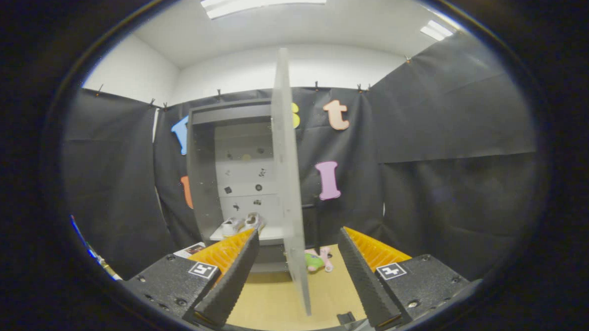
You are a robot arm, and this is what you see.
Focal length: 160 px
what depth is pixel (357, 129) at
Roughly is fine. 142 centimetres
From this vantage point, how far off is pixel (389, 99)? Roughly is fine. 113 centimetres
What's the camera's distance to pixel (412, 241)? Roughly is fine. 89 centimetres
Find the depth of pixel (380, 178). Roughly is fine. 135 centimetres
